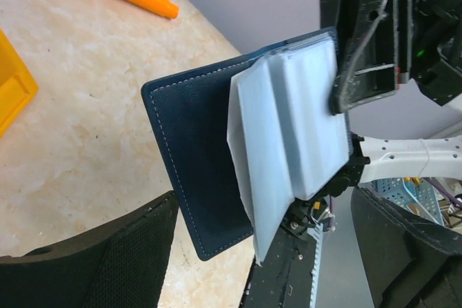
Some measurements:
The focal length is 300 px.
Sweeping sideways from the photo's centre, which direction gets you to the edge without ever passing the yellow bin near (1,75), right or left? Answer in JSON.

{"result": "right"}

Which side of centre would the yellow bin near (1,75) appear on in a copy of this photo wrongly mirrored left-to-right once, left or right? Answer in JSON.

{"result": "right"}

